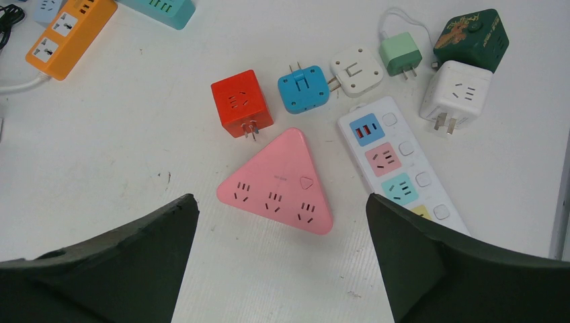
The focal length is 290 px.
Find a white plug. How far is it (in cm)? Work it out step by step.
Pixel: (458, 89)
Edge pixels: (446, 126), (466, 64)
Span in pixels = sqrt((466 - 446)^2 + (126 - 64)^2) = 65 px
Real span ≈ 7.3 cm
Depth = focal length * real span / span in pixels = 290 * 7.3 / 65 = 32.6 cm
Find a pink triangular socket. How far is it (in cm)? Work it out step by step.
Pixel: (273, 188)
Edge pixels: (253, 157), (315, 233)
Span in pixels = sqrt((315 - 253)^2 + (233 - 157)^2) = 98 px
Real span ≈ 11.9 cm
Depth = focal length * real span / span in pixels = 290 * 11.9 / 98 = 35.2 cm
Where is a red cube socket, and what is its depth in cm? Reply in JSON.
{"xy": [236, 91], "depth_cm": 35.9}
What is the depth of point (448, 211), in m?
0.332
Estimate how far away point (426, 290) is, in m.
0.087
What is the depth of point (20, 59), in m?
0.482
